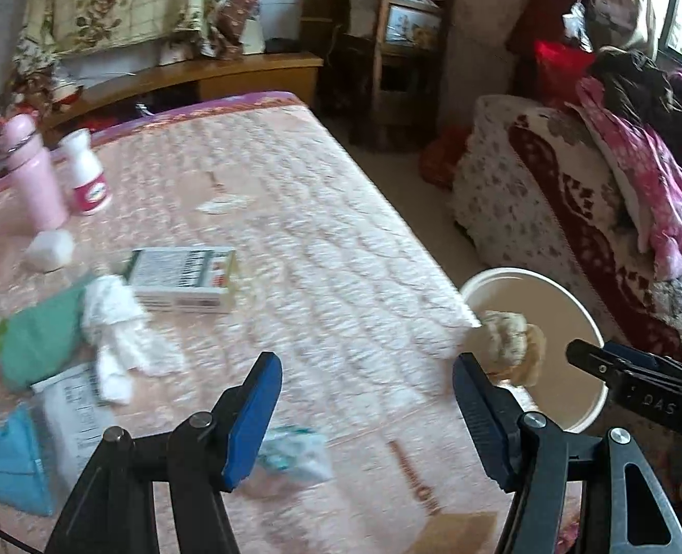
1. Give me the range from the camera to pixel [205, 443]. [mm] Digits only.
66
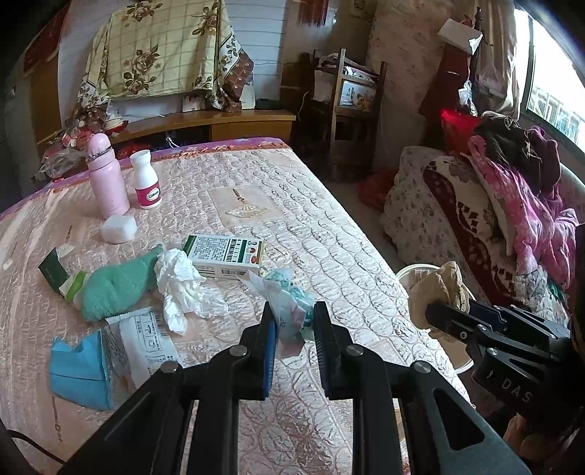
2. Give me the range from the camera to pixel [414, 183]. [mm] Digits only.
791
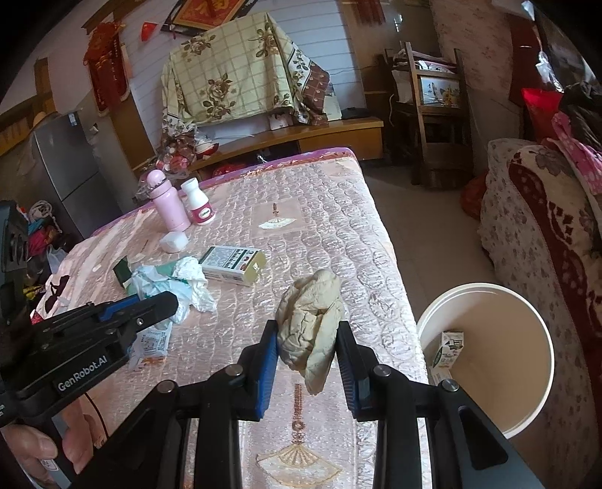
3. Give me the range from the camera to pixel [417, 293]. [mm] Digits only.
765
